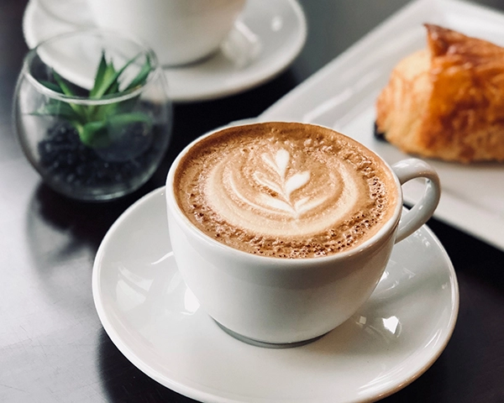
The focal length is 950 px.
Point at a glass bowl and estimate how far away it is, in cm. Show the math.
Pixel: (92, 113)
Opposite edges: (76, 31), (111, 197)
Size in the image = sqrt((111 - 76)**2 + (197 - 31)**2) = 170 px
Actual size ~ 8.9 cm
Depth = focal length * actual size / size in the image = 950 * 8.9 / 170 = 49.7 cm
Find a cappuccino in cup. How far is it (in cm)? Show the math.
Pixel: (286, 225)
Opposite edges: (170, 245), (438, 200)
Size in the image = sqrt((438 - 170)**2 + (245 - 200)**2) = 272 px
Actual size ~ 11.3 cm
Depth = focal length * actual size / size in the image = 950 * 11.3 / 272 = 39.5 cm
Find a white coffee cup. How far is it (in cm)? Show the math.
Pixel: (291, 281)
Opposite edges: (193, 291), (430, 216)
Size in the image = sqrt((430 - 193)**2 + (291 - 216)**2) = 249 px
Actual size ~ 10.1 cm
Depth = focal length * actual size / size in the image = 950 * 10.1 / 249 = 38.5 cm
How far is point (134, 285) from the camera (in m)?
0.42
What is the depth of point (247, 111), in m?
0.59
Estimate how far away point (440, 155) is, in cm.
56.1
